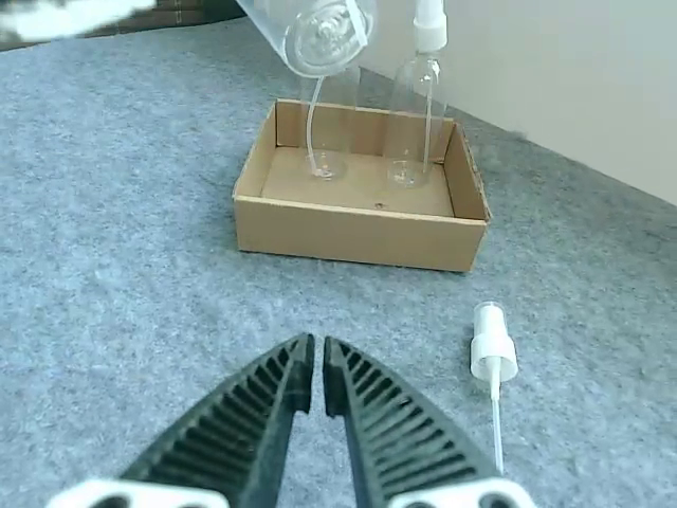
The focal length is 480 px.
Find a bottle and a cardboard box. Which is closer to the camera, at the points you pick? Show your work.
Bottle: at (417, 101), depth ≈ 34.2 cm
Cardboard box: at (355, 217), depth ≈ 28.5 cm
Comparison: 28.5 < 34.2
Answer: cardboard box
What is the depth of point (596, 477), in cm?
21.5
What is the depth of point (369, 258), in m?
0.308
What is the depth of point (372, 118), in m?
0.398
